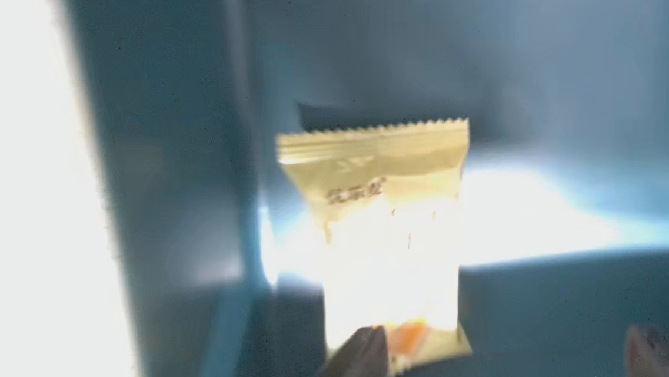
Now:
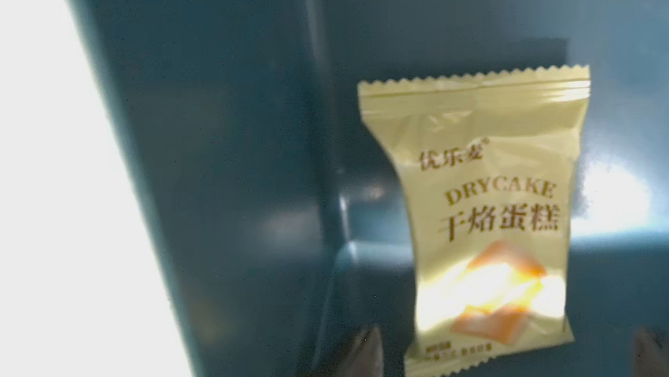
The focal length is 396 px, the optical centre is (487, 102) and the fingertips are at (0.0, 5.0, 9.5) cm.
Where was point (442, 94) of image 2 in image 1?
[349, 143]
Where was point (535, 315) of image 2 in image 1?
[432, 328]
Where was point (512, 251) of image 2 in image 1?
[410, 272]
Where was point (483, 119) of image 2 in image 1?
[383, 163]
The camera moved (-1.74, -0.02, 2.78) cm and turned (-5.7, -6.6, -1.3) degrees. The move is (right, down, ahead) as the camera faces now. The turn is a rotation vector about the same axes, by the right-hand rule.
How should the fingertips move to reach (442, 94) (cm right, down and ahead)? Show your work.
In image 1: (349, 143)
Lens distortion: small
Without the rotation = (349, 143) rotated by (5.7, 6.6, 1.3) degrees = (399, 100)
Shift in x = 399 - 442 = -43 px
Pixels from centre = 399 - 487 = -88 px
Depth = (focal length * move right - pixels from centre * move ahead) / shift = (396 * (-1.74) - (-88) * 2.78) / (-43) = (-689.04 - (-244.64)) / (-43) = -444.4 / (-43) = 10.3 cm
Right of the camera = (x - centre x) * depth / focal length = (442 - 487) * 10.3 / 396 = -1.2 cm
Down from the camera = (y - centre y) * depth / focal length = (94 - 102) * 10.3 / 396 = -0.2 cm
From the fingertips = (right, down, depth) - fingertips = (-1.2, -0.2, 10.3) - (0.0, 5.0, 9.5) = (-1.2, -5.2, 0.8) cm
Would the fingertips close on that exact spot? no
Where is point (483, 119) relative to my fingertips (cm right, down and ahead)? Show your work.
In image 1: (383, 163)
Lens distortion: small
Without the rotation = (383, 163) rotated by (5.7, 6.6, 1.3) degrees = (430, 120)
Shift in x = 430 - 483 = -53 px
Pixels from centre = 430 - 487 = -57 px
Depth = (focal length * move right - pixels from centre * move ahead) / shift = (396 * (-1.74) - (-57) * 2.78) / (-53) = (-689.04 - (-158.46)) / (-53) = -530.58 / (-53) = 10.0 cm
Right of the camera = (x - centre x) * depth / focal length = (483 - 487) * 10.0 / 396 = -0.1 cm
Down from the camera = (y - centre y) * depth / focal length = (119 - 102) * 10.0 / 396 = 0.4 cm
From the fingertips = (right, down, depth) - fingertips = (-0.1, 0.4, 10.0) - (0.0, 5.0, 9.5) = (-0.1, -4.6, 0.5) cm
Would the fingertips close on that exact spot? no
